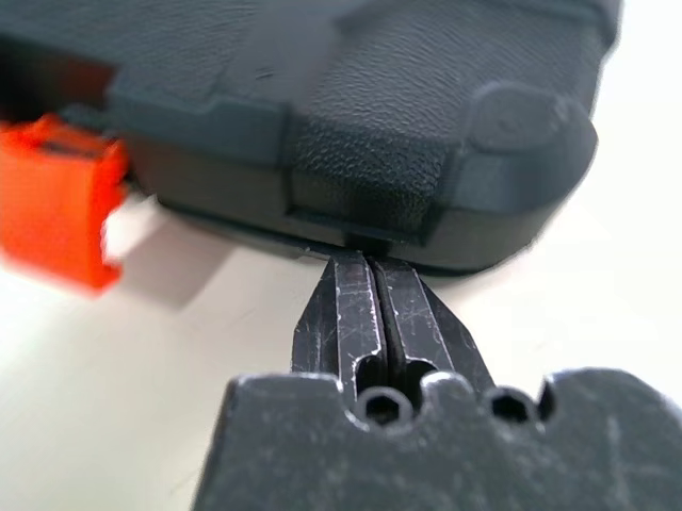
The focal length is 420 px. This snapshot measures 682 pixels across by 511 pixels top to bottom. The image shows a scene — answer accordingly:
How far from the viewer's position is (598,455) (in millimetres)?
46

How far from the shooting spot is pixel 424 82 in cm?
8.6

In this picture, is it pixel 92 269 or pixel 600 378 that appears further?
pixel 92 269

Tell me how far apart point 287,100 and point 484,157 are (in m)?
0.040

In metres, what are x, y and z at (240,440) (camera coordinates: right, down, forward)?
(-0.011, 0.021, 0.048)

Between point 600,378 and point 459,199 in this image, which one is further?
point 459,199

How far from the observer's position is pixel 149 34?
0.094 m

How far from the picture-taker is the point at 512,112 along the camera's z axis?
8.3cm

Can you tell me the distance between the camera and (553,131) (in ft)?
0.267

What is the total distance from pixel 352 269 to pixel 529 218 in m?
0.037

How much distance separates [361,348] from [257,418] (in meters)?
0.020

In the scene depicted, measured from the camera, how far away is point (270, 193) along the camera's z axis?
3.63 inches

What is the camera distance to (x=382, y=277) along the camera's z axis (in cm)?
8.7

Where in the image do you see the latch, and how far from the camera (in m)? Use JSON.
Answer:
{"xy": [58, 203], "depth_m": 0.093}

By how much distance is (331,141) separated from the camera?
0.082 m

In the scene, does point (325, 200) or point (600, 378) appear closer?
point (600, 378)

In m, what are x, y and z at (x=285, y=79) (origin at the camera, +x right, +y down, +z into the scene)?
(-0.010, -0.036, 0.086)

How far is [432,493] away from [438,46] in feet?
0.279
